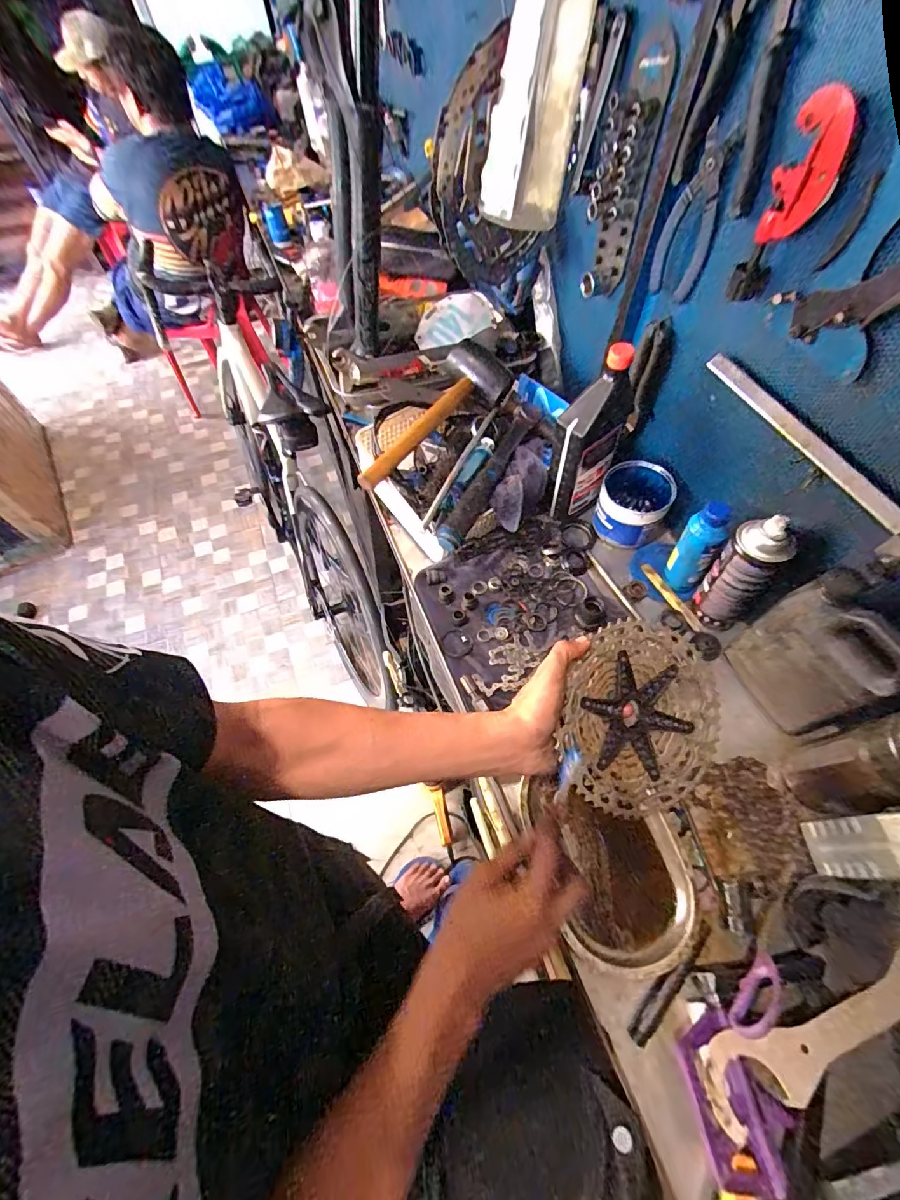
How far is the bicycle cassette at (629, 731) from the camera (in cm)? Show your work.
Edge pixels: (638, 621), (638, 818)
Real size parallel to the image plane ≈ 21.2 cm
Size in pixels = 818 - 621 = 197 px
Focal length ≈ 460 px
Depth = focal length × real size / size in pixels = 460 × 21.2 / 197 = 49.5 cm
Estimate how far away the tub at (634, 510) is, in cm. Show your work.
Edge pixels: (634, 460), (634, 548)
Real size parallel to the image plane ≈ 13.6 cm
Size in pixels = 548 - 460 = 88 px
Depth = focal length × real size / size in pixels = 460 × 13.6 / 88 = 71.1 cm
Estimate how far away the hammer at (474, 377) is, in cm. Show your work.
Edge pixels: (358, 477), (511, 372)
Real size parallel to the image plane ≈ 29.3 cm
Size in pixels = √((511 - 358)² + (477 - 372)²) = 186 px
Depth = focal length × real size / size in pixels = 460 × 29.3 / 186 = 72.5 cm
